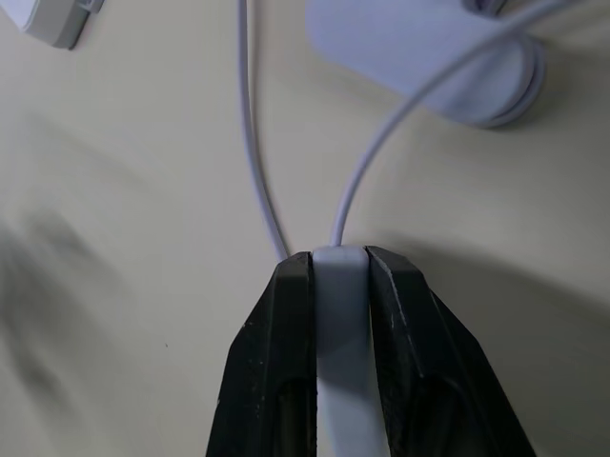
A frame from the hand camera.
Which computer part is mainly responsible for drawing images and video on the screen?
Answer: The graphics card (GPU)
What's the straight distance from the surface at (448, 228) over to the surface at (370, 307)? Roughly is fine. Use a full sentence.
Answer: The 3D distance between the surface at (448, 228) and the surface at (370, 307) comes to 4 cm.
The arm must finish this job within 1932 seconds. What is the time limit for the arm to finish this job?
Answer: 1932 seconds
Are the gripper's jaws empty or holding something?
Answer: Holding something
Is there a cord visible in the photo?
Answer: Yes, there is.
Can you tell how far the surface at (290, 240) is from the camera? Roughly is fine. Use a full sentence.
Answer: The camera sees the surface at (290, 240) at a depth of 14 cm.
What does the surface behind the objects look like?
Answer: It is a plain, smooth, pale surface with soft shadows on it.
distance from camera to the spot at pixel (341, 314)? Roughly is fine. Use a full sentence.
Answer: The spot at pixel (341, 314) lies at roughly 9 cm from the camera.
